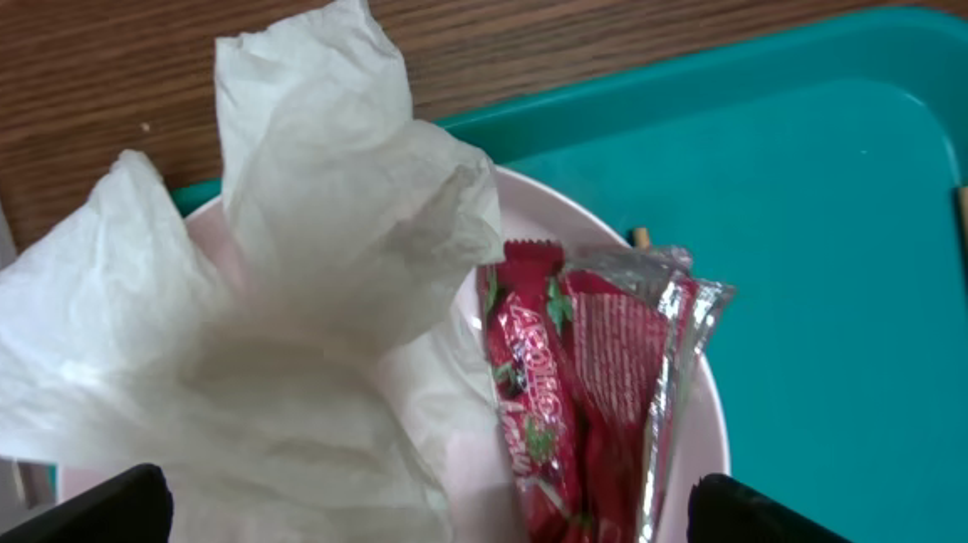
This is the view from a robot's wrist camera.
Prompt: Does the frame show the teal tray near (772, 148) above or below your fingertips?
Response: Above.

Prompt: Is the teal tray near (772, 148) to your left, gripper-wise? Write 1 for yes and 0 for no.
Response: 0

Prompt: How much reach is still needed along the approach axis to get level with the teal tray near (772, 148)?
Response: 0.101 m forward.

